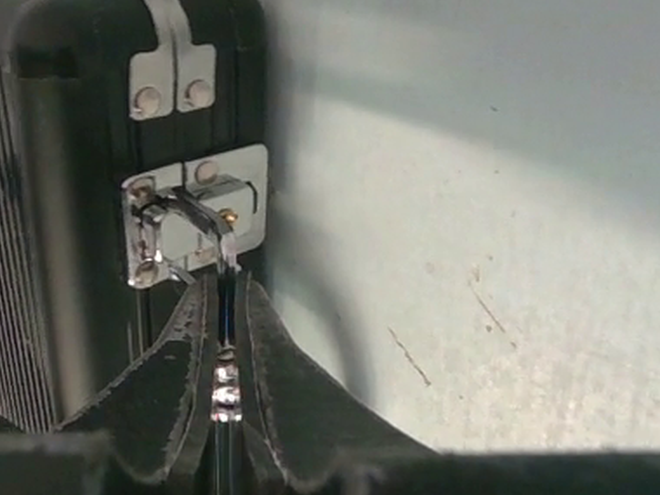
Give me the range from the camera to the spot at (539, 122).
13.7 centimetres.
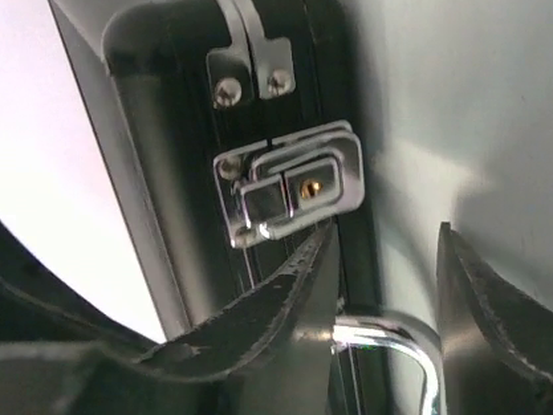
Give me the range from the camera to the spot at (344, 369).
20.5 centimetres.
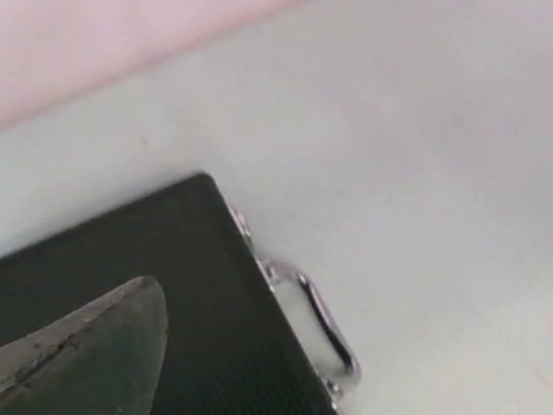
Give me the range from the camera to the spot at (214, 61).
73.3 centimetres.
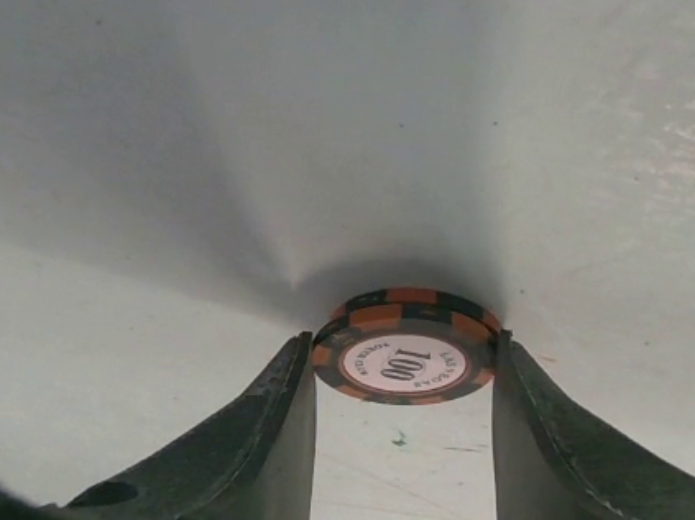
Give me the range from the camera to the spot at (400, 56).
9.8 centimetres.
